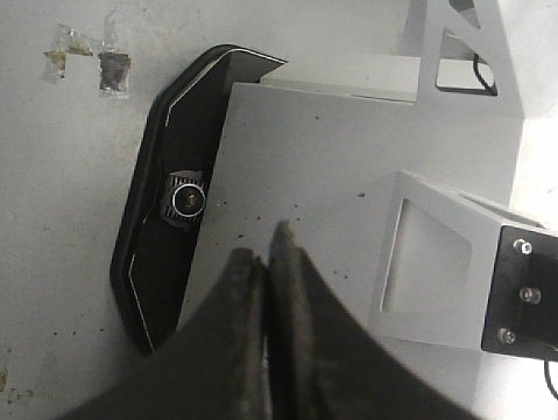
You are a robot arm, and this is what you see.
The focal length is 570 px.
please estimate depth for point (260, 140)
A rough figure will do. Spell it out.
Answer:
seventy-seven centimetres
How far does the camera sit from point (82, 180)? A rough figure will do. Spell it out.
Answer:
ninety-five centimetres
Camera-to-point (442, 49) range? A rough figure will do. Spell it out.
Answer:
fifty centimetres
how far is it point (174, 377) to point (82, 180)
A rough figure will do. Spell it out.
Answer:
ninety-three centimetres
Find the distance between point (381, 418) and the camera. A rough figure will do. Spell it out.
Answer:
seven centimetres
What depth does the camera see point (511, 55) at? A rough figure will do. Spell it out.
Answer:
forty-one centimetres
